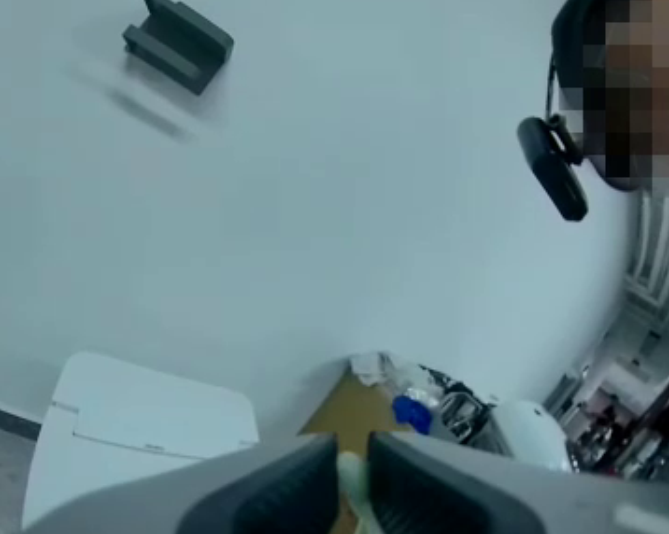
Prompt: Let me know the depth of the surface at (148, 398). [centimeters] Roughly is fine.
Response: 45 centimeters

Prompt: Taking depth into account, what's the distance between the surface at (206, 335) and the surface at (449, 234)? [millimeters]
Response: 766 millimeters

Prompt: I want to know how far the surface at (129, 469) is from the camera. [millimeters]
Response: 312 millimeters

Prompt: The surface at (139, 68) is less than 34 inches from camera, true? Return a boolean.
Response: true

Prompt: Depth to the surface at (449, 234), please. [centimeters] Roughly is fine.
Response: 86 centimeters

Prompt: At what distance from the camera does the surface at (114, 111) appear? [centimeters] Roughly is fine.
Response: 42 centimeters

